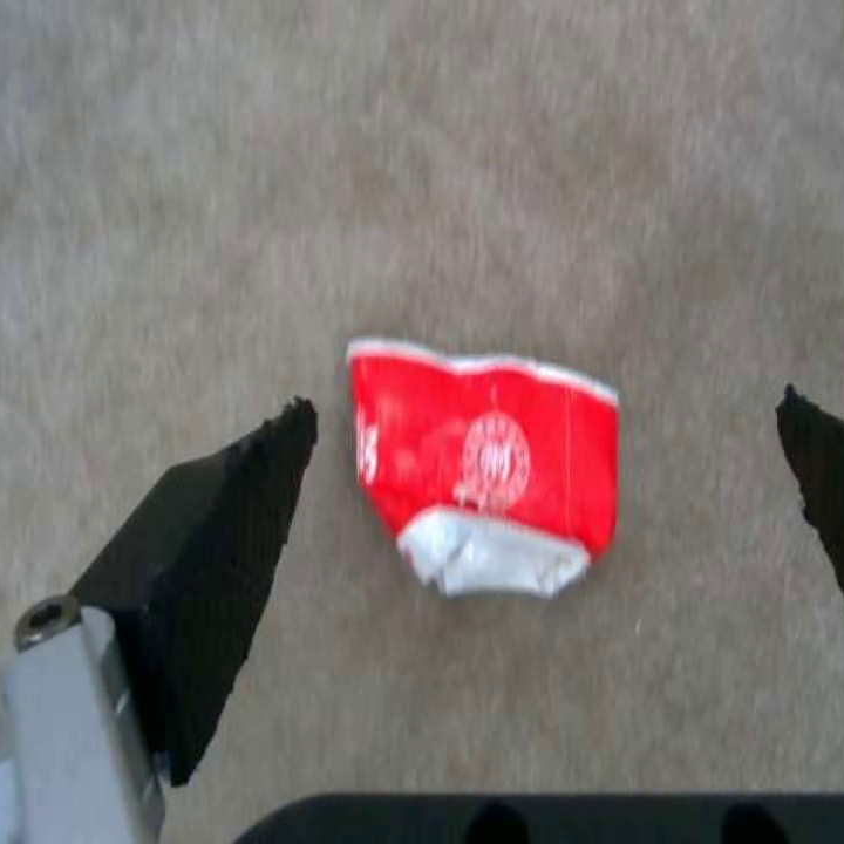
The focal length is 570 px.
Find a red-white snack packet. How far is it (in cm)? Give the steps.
Position in the image: (485, 453)
Edge pixels: (357, 466), (616, 469)
Size in the image = sqrt((616 - 357)^2 + (469 - 466)^2) = 259 px
True size ≈ 14.8 cm
Depth = focal length * true size / size in the image = 570 * 14.8 / 259 = 32.6 cm
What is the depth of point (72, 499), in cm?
25.7
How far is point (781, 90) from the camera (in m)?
0.45
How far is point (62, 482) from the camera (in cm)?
25.6
